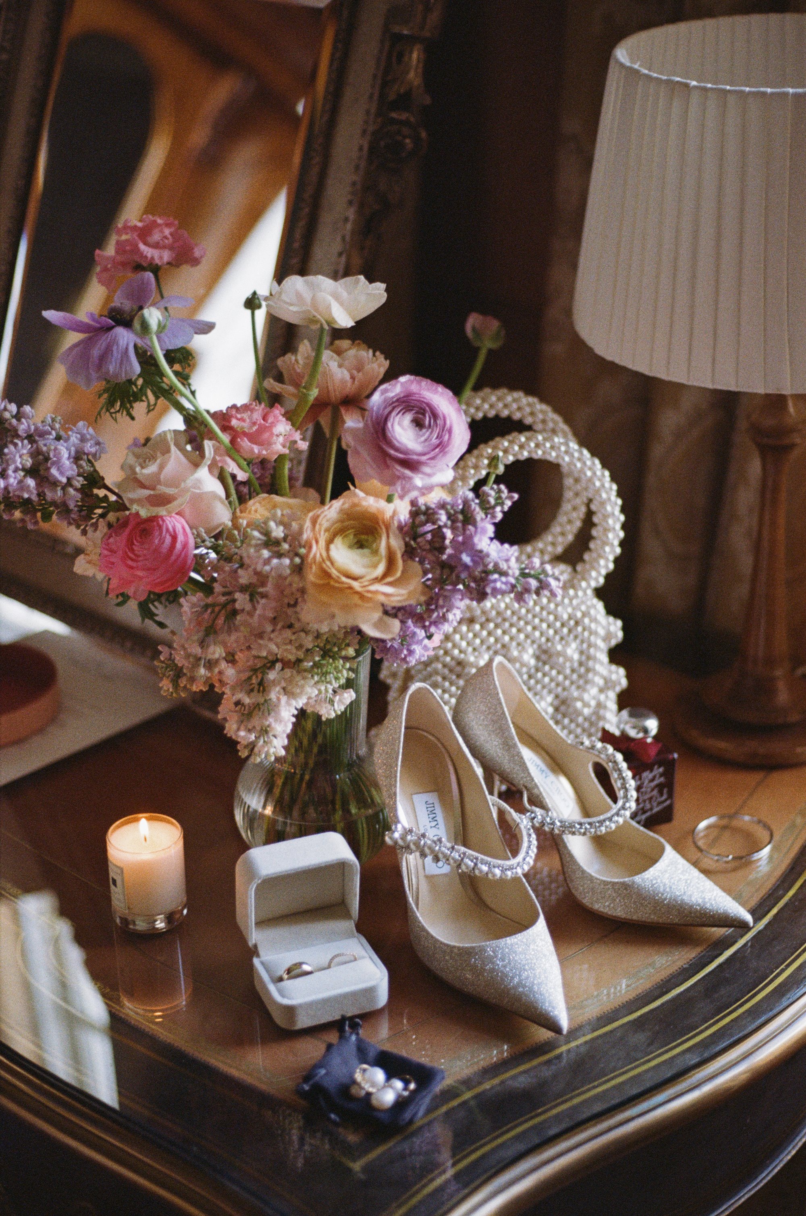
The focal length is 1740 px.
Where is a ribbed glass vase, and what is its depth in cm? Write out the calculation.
Location: (317, 782)
Opposite edges: (252, 845), (368, 651)
Span in the image = sqrt((368 - 252)^2 + (845 - 651)^2) = 226 px
Actual span ≈ 13.2 cm
Depth = focal length * actual span / span in the image = 1740 * 13.2 / 226 = 101.6 cm
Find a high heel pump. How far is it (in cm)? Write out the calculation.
Location: (464, 867)
Opposite edges: (396, 702), (557, 1033)
Span in the image = sqrt((557 - 396)^2 + (1033 - 702)^2) = 368 px
Actual span ≈ 21.3 cm
Depth = focal length * actual span / span in the image = 1740 * 21.3 / 368 = 100.7 cm
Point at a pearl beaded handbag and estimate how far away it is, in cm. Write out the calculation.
Location: (541, 623)
Opposite edges: (541, 401), (556, 725)
Span in the image = sqrt((556 - 541)^2 + (725 - 401)^2) = 324 px
Actual span ≈ 20.7 cm
Depth = focal length * actual span / span in the image = 1740 * 20.7 / 324 = 111.2 cm
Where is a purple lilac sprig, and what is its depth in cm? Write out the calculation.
Location: (460, 568)
Opposite edges: (394, 661), (511, 492)
Span in the image = sqrt((511 - 394)^2 + (661 - 492)^2) = 206 px
Actual span ≈ 10.1 cm
Depth = focal length * actual span / span in the image = 1740 * 10.1 / 206 = 85.3 cm
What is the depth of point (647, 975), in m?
0.966
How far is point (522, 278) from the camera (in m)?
1.321
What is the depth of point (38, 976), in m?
0.963
